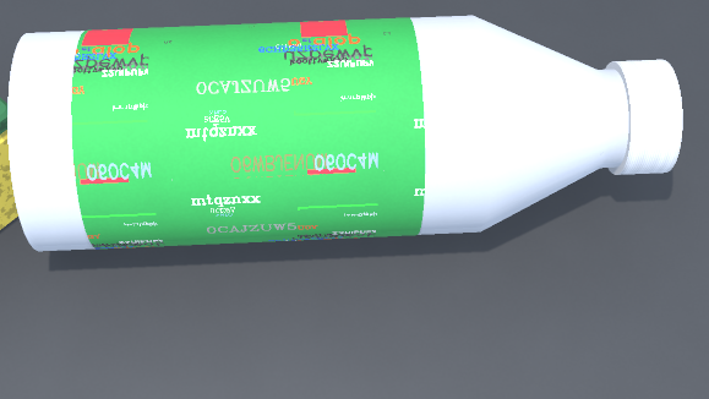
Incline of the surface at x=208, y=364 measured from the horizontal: 0 deg
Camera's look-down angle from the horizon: 56 deg
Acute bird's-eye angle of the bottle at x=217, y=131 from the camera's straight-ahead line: 85 deg
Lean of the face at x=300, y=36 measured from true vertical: 71 deg
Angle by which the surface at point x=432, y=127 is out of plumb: 51 deg
